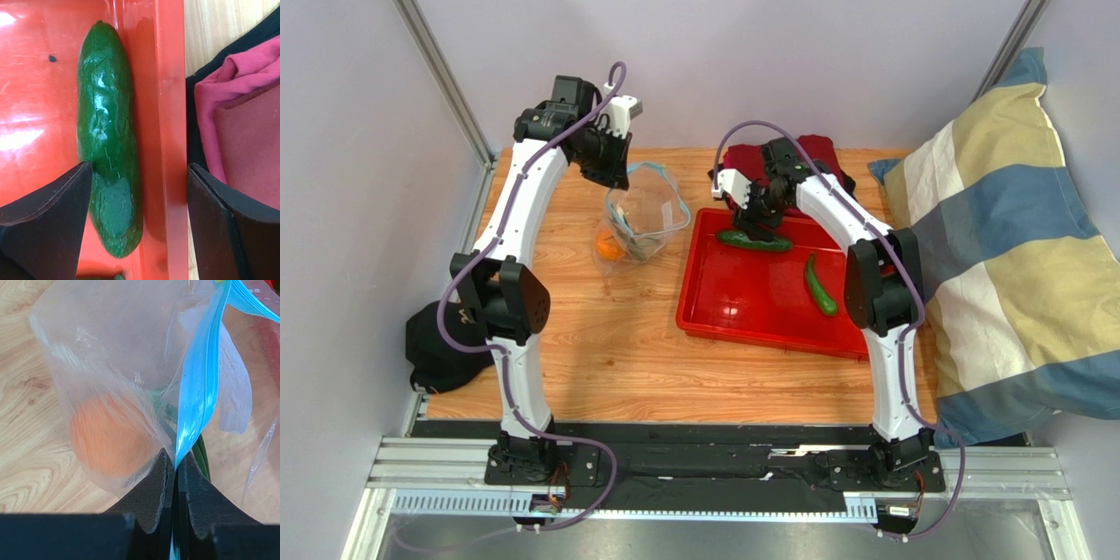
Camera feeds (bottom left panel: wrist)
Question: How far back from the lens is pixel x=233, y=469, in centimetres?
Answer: 38.0 centimetres

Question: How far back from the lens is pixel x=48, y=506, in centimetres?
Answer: 38.4 centimetres

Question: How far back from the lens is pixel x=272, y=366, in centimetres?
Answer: 35.5 centimetres

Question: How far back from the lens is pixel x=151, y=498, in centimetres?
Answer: 8.7 centimetres

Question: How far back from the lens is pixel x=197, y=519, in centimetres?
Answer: 7.1 centimetres

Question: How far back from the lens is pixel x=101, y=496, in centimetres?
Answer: 38.3 centimetres

